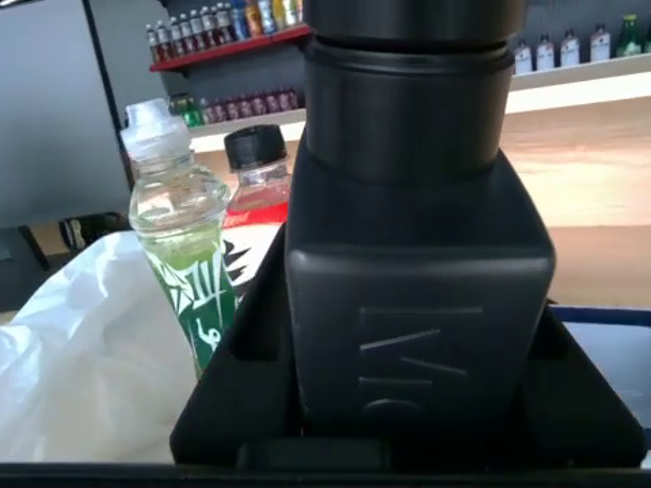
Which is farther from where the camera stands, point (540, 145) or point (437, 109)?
point (540, 145)

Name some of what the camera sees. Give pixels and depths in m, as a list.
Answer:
- green bottle [190,258]: 0.300 m
- black pump bottle [414,283]: 0.059 m

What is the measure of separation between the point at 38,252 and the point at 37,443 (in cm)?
57.6

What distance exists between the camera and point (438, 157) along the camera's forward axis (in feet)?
0.211

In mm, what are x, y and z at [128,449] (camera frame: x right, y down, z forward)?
(-146, 153, 335)

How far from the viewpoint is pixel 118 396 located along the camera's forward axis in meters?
0.333

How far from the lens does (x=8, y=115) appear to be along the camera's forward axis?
0.665m

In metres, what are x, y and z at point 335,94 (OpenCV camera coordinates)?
(0.002, -0.022, 0.064)

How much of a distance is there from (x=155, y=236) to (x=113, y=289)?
7.0 centimetres

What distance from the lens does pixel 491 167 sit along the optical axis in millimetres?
71

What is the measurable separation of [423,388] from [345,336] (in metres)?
0.017

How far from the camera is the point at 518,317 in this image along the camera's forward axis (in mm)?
61

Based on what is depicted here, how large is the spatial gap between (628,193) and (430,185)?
0.514 metres

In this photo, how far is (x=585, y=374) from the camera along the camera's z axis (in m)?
0.076

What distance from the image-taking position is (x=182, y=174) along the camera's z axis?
29.9 centimetres

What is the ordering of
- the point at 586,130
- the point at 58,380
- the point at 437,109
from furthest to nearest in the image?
the point at 586,130 → the point at 58,380 → the point at 437,109

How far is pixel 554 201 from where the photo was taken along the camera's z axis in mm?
507

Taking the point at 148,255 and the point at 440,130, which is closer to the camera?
the point at 440,130
